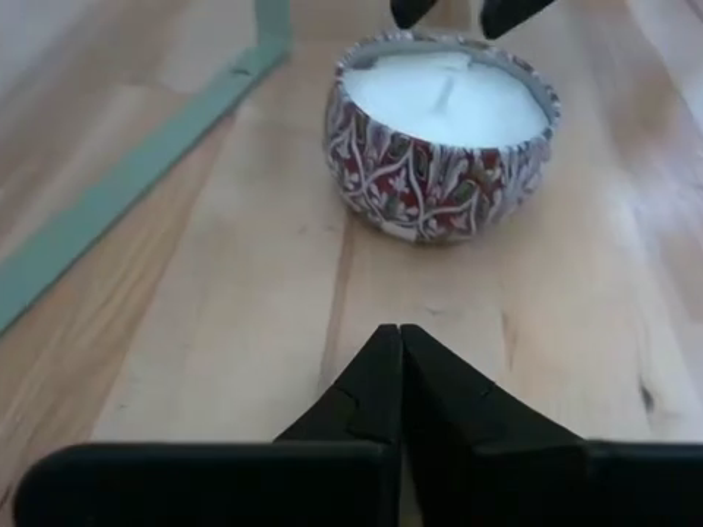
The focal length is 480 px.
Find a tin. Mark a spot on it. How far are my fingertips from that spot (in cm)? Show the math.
Where the fingertips would meet: pixel (401, 352), depth ≈ 11.0 cm
Tin: pixel (440, 132), depth ≈ 12.4 cm
Ahead = object depth - fingertip depth = 12.4 - 11.0 = 1.4 cm
Right of the fingertips ≈ 1.2 cm
Down from the fingertips ≈ -5.5 cm
Distance = √(ahead² + right² + down²) = √(1.4² + 1.2² + (-5.5)²) = 5.8 cm
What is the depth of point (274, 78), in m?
0.208
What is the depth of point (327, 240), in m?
0.148
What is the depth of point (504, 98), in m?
0.137
